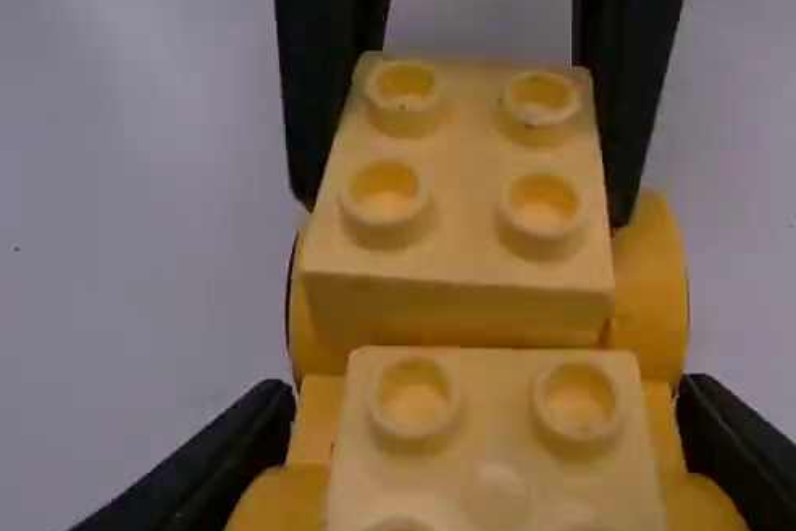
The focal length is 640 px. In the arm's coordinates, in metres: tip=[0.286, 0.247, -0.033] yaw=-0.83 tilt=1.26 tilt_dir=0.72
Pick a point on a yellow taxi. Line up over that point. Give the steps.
Yellow taxi: at (462, 305)
Going straight down, the gripper lands at: (492, 415)
Gap right in the picture ~ -0.005 m
Gap up in the picture ~ -0.004 m
Picture right, in the arm's axes = (cos(yaw), sin(yaw)) = (cos(-0.83), sin(-0.83)) = (0.675, -0.738)
Picture up, in the arm's axes = (-sin(yaw), cos(yaw)) = (0.738, 0.675)
Move = gap right * picture right + gap up * picture up = -0.005 * (0.675, -0.738) + (-0.004) * (0.738, 0.675) = (-0.006, 0.001) m
New position = tip + move = (0.286, 0.247) + (-0.006, 0.001) = (0.280, 0.248) m
Distance to move = sqrt((-0.006)**2 + 0.001**2) = 0.006 m
Lined up before moving (within 0.02 m)? 0.006 < 0.02, so yes
